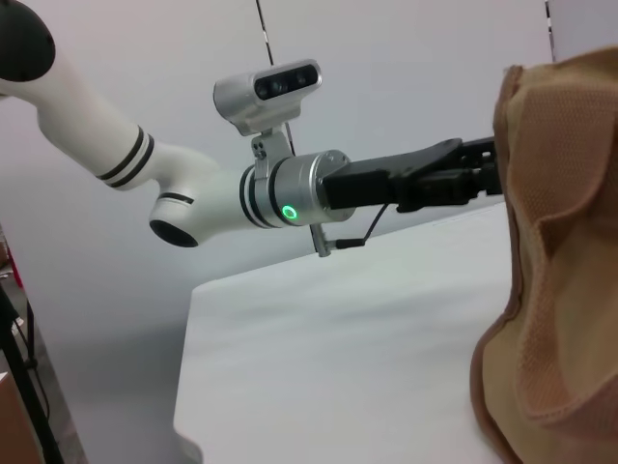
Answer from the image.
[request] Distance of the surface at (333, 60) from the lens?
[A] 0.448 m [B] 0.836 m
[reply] [B] 0.836 m
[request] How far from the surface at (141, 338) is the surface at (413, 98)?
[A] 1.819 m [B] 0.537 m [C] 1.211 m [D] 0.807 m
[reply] [B] 0.537 m
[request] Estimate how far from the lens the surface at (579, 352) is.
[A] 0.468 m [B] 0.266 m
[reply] [B] 0.266 m
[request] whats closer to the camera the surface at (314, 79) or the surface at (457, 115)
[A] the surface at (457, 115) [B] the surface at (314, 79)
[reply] [B] the surface at (314, 79)
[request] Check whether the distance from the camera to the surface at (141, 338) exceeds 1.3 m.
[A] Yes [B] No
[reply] [B] No
